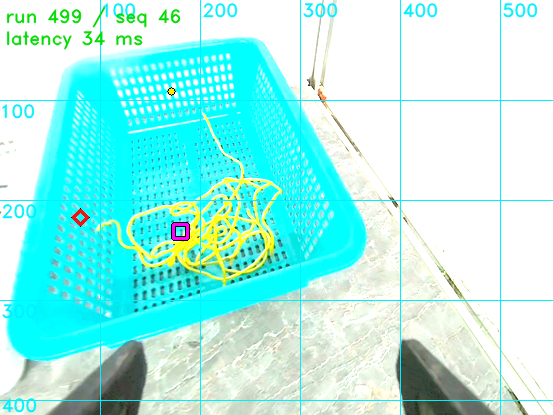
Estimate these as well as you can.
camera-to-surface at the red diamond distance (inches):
11
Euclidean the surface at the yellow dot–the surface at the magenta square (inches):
8
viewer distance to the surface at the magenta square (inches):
14
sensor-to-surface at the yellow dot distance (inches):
17
